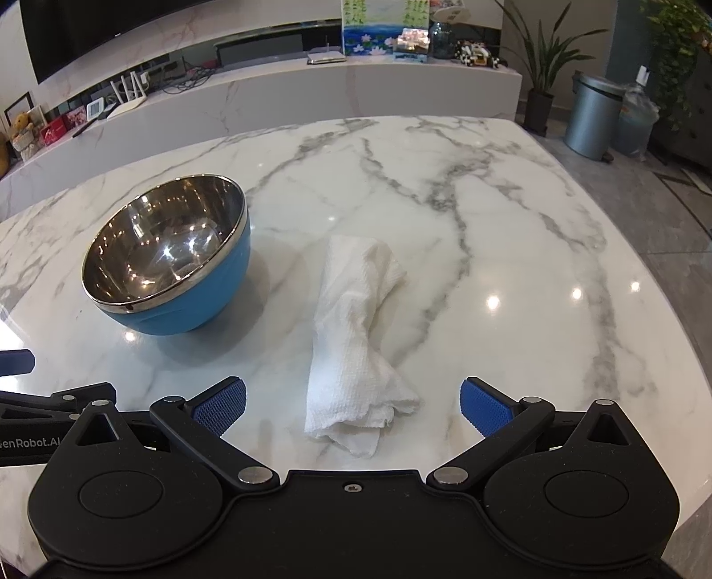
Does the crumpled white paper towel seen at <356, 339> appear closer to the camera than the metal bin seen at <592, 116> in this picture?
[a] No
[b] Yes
[b] Yes
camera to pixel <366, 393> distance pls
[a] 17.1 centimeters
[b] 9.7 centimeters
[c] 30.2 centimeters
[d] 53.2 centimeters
[a] 17.1 centimeters
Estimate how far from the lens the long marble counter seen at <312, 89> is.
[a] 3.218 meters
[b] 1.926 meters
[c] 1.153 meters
[c] 1.153 meters
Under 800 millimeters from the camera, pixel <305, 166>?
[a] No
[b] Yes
[b] Yes
